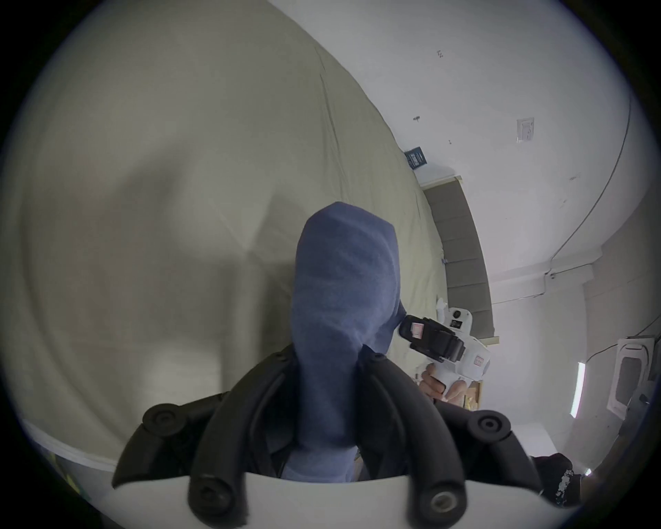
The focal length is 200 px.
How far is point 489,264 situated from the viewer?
7.912ft

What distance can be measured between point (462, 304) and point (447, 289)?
0.14m

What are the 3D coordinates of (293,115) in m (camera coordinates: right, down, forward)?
(-0.050, -0.200, 0.208)

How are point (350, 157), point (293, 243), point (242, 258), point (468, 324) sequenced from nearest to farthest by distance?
point (242, 258)
point (293, 243)
point (468, 324)
point (350, 157)

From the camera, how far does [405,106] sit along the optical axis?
80.0cm

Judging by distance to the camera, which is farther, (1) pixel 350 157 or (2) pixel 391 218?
(2) pixel 391 218

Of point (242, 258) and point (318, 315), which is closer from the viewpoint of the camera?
point (318, 315)

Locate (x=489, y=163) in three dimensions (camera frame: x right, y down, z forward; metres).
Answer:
(1.230, -0.787, 1.047)

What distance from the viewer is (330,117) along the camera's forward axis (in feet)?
0.96

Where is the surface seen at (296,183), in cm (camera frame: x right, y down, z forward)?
(-3.7, -8.8, 19.6)

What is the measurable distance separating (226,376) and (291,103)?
0.32 metres

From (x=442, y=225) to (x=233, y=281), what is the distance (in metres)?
1.37

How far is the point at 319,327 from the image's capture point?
0.307ft

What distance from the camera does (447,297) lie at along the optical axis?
101.6 cm

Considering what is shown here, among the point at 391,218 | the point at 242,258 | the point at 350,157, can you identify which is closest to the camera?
the point at 242,258

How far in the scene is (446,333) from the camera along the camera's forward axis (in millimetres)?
235

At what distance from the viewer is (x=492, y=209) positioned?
5.027 ft

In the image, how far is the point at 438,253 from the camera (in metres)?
1.04

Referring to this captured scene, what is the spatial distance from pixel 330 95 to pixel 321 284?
435 millimetres

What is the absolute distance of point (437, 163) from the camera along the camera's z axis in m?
1.17

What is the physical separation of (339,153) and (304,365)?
0.31m

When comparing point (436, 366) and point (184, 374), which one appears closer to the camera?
point (184, 374)

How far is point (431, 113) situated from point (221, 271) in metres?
1.30
